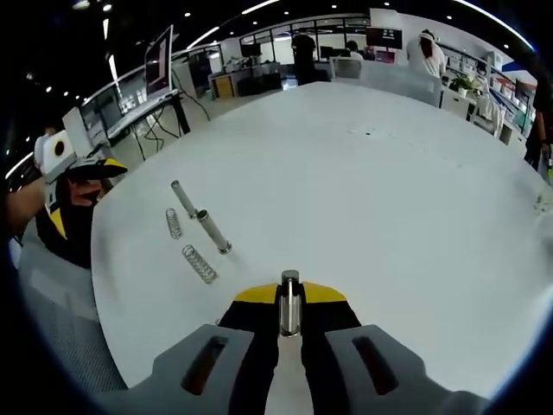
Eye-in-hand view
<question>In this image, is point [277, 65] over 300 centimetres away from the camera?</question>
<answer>yes</answer>
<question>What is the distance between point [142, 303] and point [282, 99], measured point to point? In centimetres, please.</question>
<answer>72.7 centimetres</answer>
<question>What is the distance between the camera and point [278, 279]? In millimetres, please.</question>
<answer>162 millimetres</answer>
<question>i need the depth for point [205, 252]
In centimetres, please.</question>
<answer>19.3 centimetres</answer>
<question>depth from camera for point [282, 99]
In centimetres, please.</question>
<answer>62.3 centimetres</answer>
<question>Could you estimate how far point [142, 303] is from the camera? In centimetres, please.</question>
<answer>14.5 centimetres</answer>
